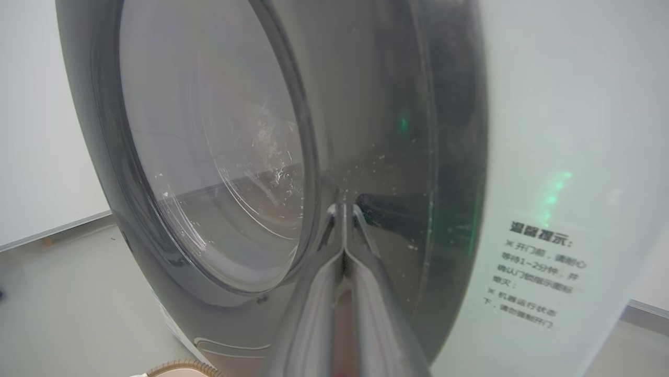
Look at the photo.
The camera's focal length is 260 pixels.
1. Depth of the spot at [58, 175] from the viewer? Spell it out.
Seven hundred seventy-two millimetres.
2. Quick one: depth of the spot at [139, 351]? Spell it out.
Five hundred twenty-seven millimetres.
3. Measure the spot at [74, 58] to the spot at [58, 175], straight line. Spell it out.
Seven hundred seventy-one millimetres.
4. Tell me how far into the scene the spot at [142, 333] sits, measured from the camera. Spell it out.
Five hundred seventy millimetres.
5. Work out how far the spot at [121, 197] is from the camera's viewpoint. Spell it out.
Three hundred thirty-five millimetres.
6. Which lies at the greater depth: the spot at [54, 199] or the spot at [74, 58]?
The spot at [54, 199].
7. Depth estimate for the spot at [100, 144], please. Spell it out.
Three hundred thirteen millimetres.
